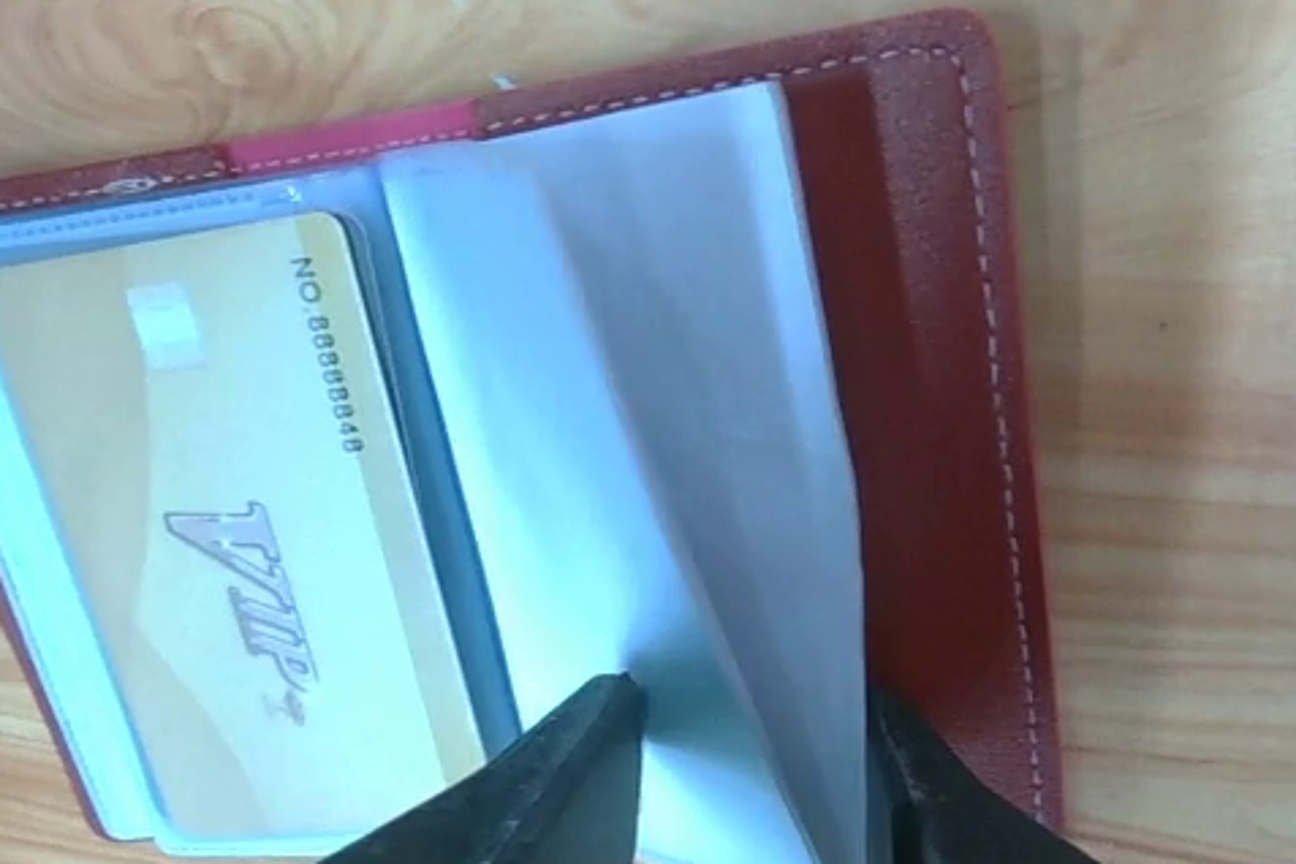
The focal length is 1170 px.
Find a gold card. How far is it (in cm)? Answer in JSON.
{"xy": [180, 343], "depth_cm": 14.7}
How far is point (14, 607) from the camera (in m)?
0.17
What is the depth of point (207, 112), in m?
0.15
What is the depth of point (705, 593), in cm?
13.5
